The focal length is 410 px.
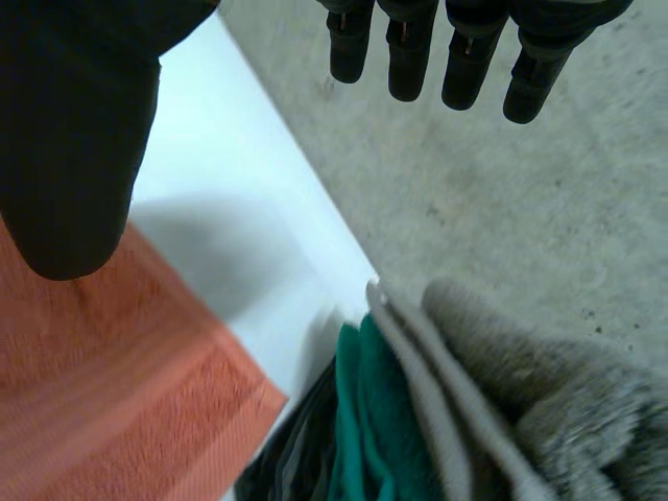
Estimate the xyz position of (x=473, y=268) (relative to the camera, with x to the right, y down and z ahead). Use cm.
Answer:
(18.5, 2.8, 53.1)

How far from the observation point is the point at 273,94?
21.47 inches

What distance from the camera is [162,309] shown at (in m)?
0.212

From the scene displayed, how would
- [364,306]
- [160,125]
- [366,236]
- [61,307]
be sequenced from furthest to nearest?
[366,236] → [364,306] → [160,125] → [61,307]

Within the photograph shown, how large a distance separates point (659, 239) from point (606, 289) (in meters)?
0.078

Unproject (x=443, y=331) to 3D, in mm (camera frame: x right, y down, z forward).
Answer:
(63, 47, 230)

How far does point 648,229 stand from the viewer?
0.465 m

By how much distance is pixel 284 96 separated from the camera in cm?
54.3

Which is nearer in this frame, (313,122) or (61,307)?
(61,307)

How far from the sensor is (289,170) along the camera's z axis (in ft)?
1.552

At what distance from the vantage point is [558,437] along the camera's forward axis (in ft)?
0.456

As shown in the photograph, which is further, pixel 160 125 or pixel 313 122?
pixel 313 122

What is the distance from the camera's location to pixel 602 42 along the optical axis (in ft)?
1.424

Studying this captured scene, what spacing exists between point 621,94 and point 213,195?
44.3cm

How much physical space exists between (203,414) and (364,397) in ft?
0.265

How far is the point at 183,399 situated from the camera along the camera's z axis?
196 millimetres

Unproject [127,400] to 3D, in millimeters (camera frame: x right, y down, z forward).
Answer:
(-86, 65, 174)

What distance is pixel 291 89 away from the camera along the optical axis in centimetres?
53.7

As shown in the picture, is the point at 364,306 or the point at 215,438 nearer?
the point at 215,438

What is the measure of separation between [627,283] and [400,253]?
0.891 ft

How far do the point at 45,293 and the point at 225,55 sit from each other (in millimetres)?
401

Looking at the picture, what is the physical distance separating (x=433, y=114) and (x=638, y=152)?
0.747 feet

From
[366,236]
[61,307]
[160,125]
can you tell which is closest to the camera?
[61,307]
